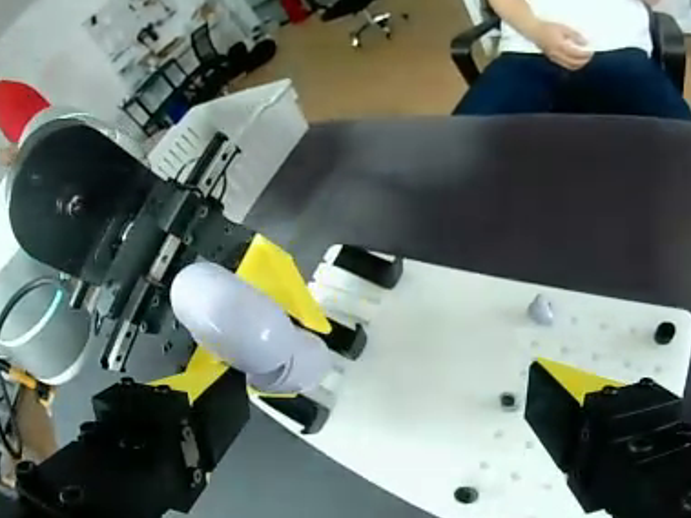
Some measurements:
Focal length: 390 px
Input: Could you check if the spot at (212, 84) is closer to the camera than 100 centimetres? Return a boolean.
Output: False
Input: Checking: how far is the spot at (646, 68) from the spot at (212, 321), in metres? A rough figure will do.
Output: About 0.85 metres.
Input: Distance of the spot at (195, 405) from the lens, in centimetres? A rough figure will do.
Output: About 8 centimetres.
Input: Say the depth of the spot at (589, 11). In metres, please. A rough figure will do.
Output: About 0.59 metres.
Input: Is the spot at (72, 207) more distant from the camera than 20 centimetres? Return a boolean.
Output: False
